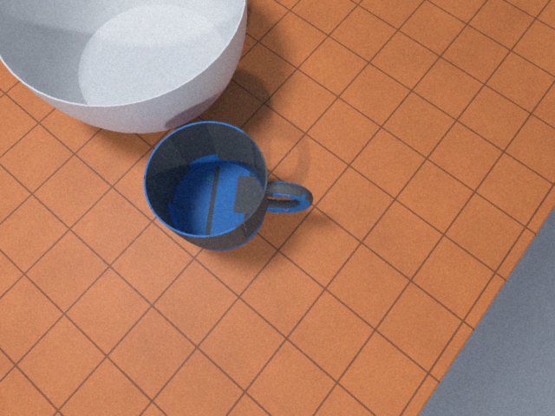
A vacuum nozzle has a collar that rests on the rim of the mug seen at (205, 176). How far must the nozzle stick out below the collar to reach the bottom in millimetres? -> 60
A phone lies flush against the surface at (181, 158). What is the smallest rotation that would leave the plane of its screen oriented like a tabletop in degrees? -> 88
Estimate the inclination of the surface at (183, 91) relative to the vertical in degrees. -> 1
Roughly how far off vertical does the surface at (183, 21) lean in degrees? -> 90
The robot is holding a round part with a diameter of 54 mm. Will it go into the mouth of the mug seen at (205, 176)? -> Yes.
